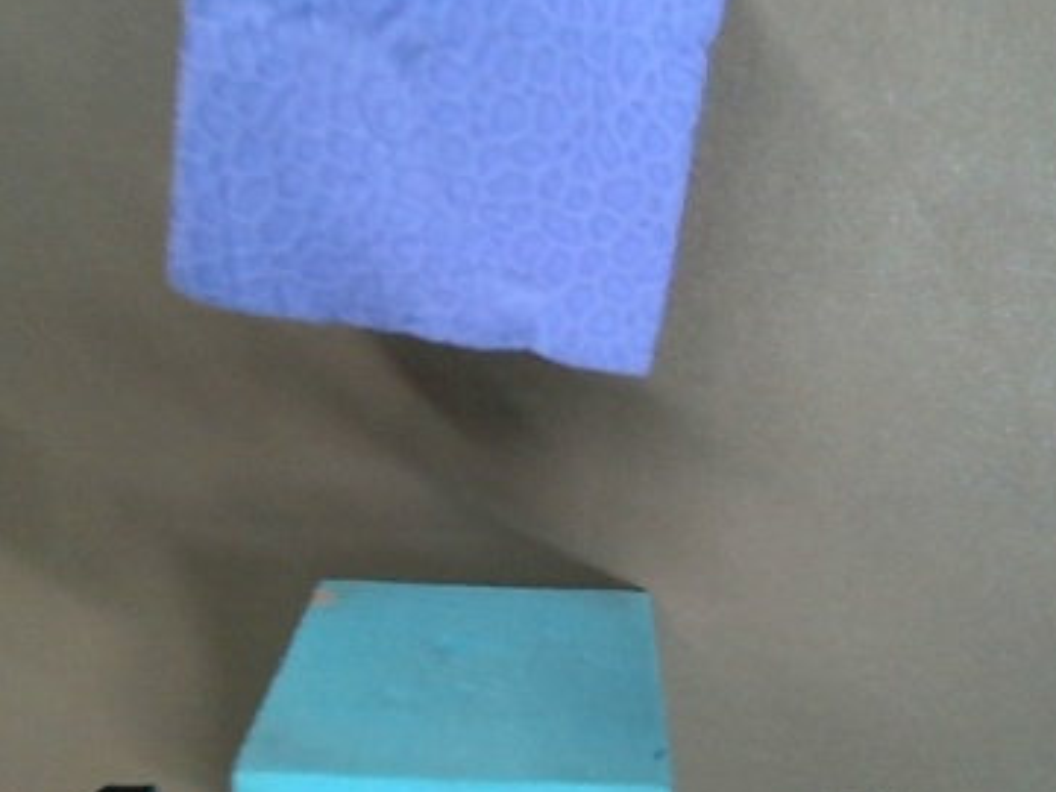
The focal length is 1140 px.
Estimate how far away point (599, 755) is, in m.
0.161
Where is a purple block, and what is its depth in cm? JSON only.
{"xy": [453, 22], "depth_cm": 12.0}
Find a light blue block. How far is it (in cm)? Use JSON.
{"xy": [453, 770], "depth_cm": 15.7}
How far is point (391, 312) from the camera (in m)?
0.130
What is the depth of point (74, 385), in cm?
19.6
